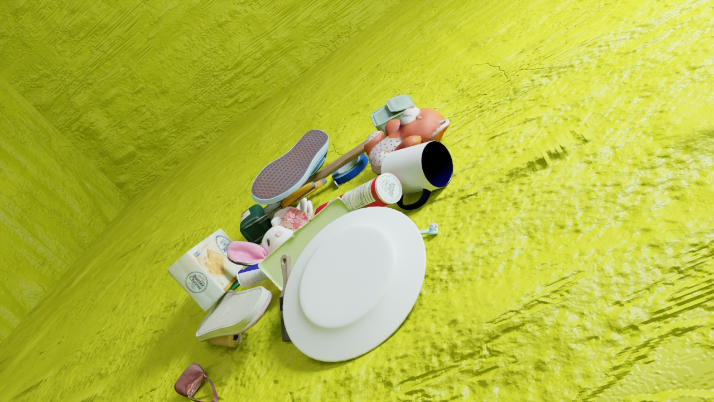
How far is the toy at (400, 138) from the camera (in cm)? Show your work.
Edge pixels: (370, 163), (448, 119)
Actual size parallel to the image plane: about 17.5 cm
Apparent size = sqrt((448 - 370)^2 + (163 - 119)^2) = 90 px
Focal length: about 510 px
Distance from the camera = focal length * actual size / apparent size = 510 * 17.5 / 90 = 99.2 cm
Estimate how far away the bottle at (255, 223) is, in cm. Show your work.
Edge pixels: (255, 204), (255, 243)
Actual size parallel to the image plane: about 9.5 cm
Apparent size = 243 - 204 = 39 px
Distance from the camera = focal length * actual size / apparent size = 510 * 9.5 / 39 = 124.2 cm
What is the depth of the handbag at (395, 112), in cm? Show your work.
Edge pixels: (374, 126), (409, 96)
Actual size parallel to the image plane: about 10.6 cm
Apparent size = sqrt((409 - 374)^2 + (126 - 96)^2) = 46 px
Distance from the camera = focal length * actual size / apparent size = 510 * 10.6 / 46 = 117.5 cm
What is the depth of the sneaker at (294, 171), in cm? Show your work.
Edge pixels: (252, 198), (328, 136)
Actual size parallel to the image plane: about 21.4 cm
Apparent size = sqrt((328 - 252)^2 + (198 - 136)^2) = 98 px
Distance from the camera = focal length * actual size / apparent size = 510 * 21.4 / 98 = 111.4 cm
